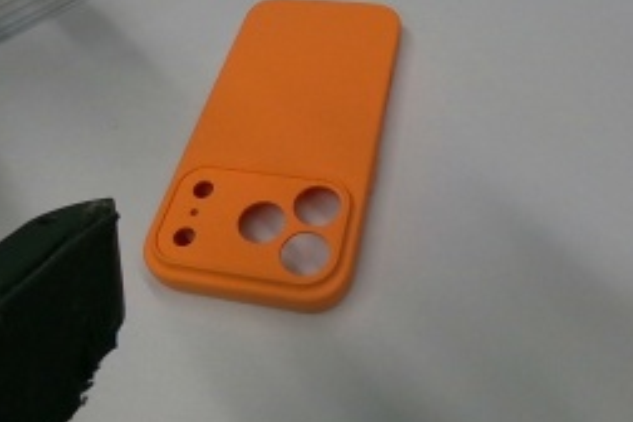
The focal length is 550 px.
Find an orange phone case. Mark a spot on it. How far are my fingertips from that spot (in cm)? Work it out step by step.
Where the fingertips would meet: pixel (375, 207), depth ≈ 11.2 cm
Orange phone case: pixel (254, 232), depth ≈ 19.5 cm
Ahead = object depth - fingertip depth = 19.5 - 11.2 = 8.3 cm
Right of the fingertips ≈ -3.6 cm
Down from the fingertips ≈ 1.4 cm
Straight-line distance = sqrt(ahead^2 + right^2 + down^2) = sqrt(8.3^2 + (-3.6)^2 + 1.4^2) = 9.2 cm
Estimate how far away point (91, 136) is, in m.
0.242
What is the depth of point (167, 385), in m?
0.177
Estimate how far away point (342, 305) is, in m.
0.188
